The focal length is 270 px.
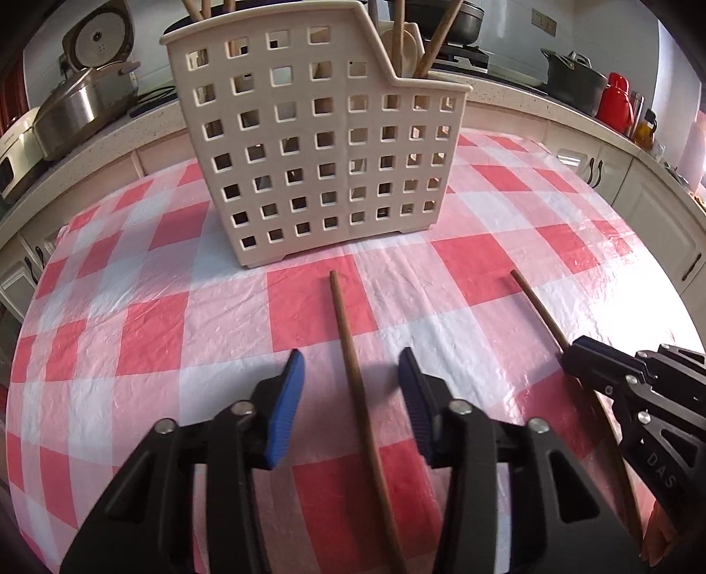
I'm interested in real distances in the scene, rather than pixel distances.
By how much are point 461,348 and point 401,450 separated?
6.2cm

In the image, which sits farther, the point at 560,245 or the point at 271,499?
the point at 560,245

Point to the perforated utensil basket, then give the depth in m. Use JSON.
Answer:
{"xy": [318, 146], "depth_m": 0.123}

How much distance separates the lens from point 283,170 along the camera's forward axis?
126 mm

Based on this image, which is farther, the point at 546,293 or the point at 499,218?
the point at 499,218

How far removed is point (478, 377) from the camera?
4.88 inches

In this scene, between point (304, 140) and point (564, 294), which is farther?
point (564, 294)

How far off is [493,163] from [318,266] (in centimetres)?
26.9

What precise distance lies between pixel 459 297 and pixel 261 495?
5.93 inches

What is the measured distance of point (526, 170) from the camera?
28.1cm

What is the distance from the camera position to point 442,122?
124 mm

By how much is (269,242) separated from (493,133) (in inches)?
17.11

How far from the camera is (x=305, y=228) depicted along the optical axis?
0.162 m

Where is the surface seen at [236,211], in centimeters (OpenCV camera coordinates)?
(-6.2, -4.3, 13.4)

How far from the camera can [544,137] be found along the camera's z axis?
401 millimetres

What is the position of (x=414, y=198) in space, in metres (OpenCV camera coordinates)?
(0.040, -0.059, 0.164)

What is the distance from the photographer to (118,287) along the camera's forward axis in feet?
0.538

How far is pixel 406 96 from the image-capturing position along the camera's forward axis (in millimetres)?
108
